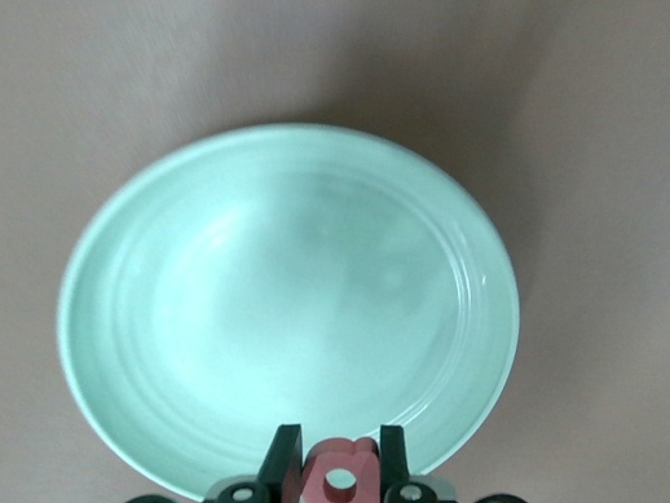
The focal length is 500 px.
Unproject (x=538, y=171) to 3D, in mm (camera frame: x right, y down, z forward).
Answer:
(93, -36, 222)

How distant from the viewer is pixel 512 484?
29.7cm

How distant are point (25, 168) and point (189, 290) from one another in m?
0.080

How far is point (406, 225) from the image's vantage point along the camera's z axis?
0.222 m

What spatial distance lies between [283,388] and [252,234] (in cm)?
8.3

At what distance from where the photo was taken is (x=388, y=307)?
0.783 ft

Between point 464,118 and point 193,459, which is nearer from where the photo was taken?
point 464,118

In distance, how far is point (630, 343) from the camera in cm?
26.3

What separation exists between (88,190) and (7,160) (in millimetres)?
31

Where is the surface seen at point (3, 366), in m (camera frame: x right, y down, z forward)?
(-0.154, 0.054, 0.242)

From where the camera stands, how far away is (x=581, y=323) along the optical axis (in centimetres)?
25.6

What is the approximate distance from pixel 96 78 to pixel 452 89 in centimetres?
13.9

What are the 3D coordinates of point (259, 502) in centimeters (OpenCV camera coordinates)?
(-1.7, 5.7, 11.4)

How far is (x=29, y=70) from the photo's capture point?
7.68 inches

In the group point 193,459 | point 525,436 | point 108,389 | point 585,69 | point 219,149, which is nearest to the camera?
point 219,149

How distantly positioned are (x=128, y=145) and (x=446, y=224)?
5.29 inches

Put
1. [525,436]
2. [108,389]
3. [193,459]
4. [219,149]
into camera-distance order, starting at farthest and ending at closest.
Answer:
1. [525,436]
2. [193,459]
3. [108,389]
4. [219,149]

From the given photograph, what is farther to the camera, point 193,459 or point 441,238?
point 193,459

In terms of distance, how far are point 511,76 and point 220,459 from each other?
227mm

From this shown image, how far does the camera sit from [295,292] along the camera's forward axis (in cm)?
23.3

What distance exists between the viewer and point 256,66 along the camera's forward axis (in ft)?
0.652

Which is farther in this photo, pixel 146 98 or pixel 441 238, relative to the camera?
pixel 441 238

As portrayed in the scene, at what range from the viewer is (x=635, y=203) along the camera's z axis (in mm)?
232
